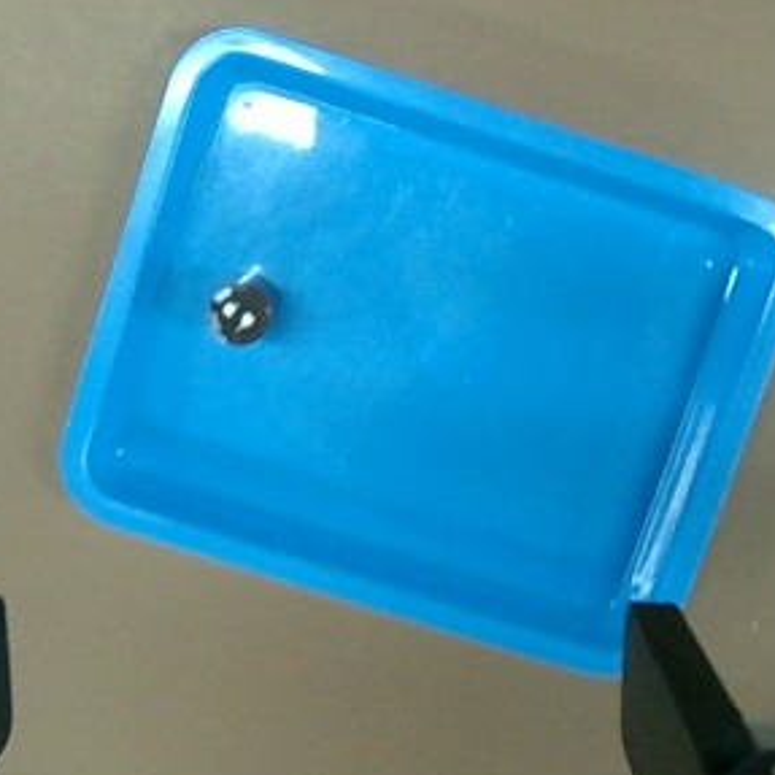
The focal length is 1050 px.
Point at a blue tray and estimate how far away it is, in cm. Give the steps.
Location: (476, 428)
Endpoints: (119, 256), (739, 456)
Apparent size = √((739 - 119)² + (456 - 256)²) = 651 px
Real size ≈ 33.2 cm
Distance from the camera = focal length · real size / apparent size = 1050 · 33.2 / 651 = 53.5 cm
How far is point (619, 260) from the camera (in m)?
0.556
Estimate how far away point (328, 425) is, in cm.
56.3
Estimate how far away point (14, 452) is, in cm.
56.3
